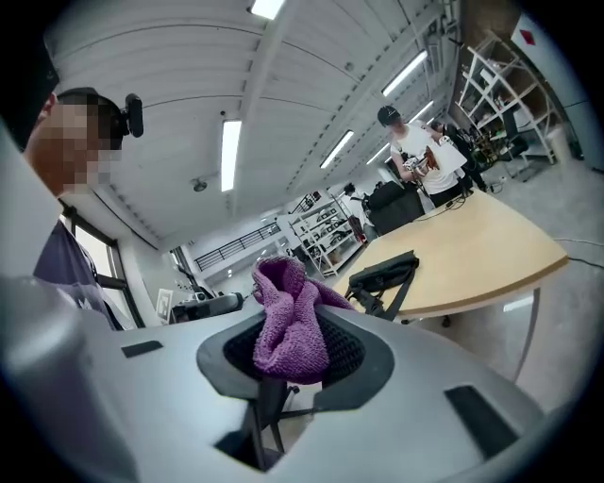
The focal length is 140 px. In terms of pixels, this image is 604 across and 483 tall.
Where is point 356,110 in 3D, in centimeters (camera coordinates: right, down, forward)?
(112.8, -244.2, 209.4)

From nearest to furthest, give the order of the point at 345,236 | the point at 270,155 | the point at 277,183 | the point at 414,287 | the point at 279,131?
the point at 414,287 < the point at 279,131 < the point at 270,155 < the point at 277,183 < the point at 345,236

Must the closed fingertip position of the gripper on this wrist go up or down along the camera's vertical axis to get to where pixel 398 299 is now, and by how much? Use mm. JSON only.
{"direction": "down", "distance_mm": 165}

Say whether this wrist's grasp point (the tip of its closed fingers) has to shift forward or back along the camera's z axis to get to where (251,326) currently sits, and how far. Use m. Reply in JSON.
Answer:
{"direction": "back", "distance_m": 0.036}

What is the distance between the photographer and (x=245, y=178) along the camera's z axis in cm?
275.5

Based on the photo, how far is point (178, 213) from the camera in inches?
92.16

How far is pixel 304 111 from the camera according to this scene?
1909mm

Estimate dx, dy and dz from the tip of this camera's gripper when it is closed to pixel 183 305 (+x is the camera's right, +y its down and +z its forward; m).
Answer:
(-0.190, 0.064, 0.089)

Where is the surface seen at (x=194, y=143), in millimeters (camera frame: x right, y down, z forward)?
(-1336, -1223, 1421)

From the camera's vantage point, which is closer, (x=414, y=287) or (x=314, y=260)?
(x=414, y=287)

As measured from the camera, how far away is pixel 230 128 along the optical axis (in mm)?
1227

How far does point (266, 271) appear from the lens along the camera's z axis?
0.348 ft

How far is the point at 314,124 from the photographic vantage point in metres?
2.329

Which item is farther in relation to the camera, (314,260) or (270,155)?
(314,260)

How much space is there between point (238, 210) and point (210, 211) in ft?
2.481

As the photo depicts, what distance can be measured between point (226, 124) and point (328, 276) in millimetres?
3910

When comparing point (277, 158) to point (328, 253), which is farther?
point (328, 253)

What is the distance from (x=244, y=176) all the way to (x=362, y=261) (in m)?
2.691

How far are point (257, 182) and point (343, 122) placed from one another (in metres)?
2.237

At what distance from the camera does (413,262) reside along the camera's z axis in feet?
1.597

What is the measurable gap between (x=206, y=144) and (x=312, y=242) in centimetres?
330.5

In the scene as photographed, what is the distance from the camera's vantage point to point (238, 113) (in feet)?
4.558

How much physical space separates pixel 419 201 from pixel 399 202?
17.7 cm

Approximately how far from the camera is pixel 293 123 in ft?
6.763

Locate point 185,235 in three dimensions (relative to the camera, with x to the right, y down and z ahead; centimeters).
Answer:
(-262.3, -5.3, 284.5)

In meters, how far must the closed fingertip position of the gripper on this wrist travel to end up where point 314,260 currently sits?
4.115

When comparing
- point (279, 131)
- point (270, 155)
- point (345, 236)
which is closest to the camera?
point (279, 131)
